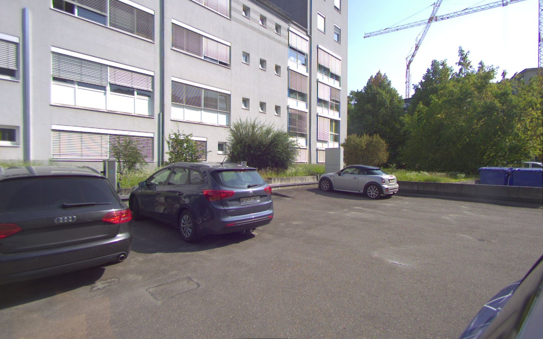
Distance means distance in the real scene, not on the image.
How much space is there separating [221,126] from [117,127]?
615 cm

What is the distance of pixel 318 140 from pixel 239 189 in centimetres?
2171

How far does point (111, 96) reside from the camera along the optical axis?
1320cm

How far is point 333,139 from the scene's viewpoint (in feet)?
92.7

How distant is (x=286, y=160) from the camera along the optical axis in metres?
14.5

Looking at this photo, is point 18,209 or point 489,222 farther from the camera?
point 489,222

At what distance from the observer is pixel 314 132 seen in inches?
1007

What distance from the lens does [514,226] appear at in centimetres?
670

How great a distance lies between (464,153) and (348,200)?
521 inches

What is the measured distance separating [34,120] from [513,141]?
2566 centimetres

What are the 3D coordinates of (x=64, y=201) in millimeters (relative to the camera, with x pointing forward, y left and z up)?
(3328, 2414, -402)

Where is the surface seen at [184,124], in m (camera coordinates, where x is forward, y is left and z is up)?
(15.85, 4.70, 2.28)

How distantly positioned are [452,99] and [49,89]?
22613 mm

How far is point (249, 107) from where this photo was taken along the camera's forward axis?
774 inches

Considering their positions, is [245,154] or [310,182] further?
[310,182]

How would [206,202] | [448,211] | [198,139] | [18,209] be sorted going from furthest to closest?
[198,139] > [448,211] > [206,202] > [18,209]

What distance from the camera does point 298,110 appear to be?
2381 centimetres

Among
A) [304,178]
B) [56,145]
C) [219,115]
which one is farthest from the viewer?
[219,115]

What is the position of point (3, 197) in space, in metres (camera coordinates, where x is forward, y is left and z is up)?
(3.02, 2.84, -0.33)

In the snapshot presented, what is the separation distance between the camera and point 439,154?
19.0 m

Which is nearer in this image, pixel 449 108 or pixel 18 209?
pixel 18 209

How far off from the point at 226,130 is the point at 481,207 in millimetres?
13557

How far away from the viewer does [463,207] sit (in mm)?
9346
